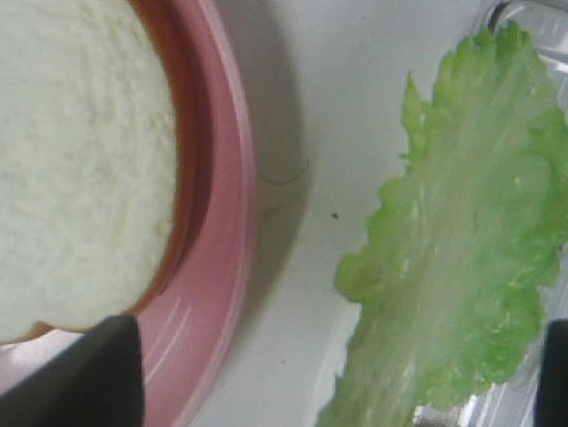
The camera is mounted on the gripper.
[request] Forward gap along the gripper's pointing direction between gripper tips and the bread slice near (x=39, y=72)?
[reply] Estimated 0.061 metres.
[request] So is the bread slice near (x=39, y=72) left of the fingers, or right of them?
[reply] Going by the photo, left.
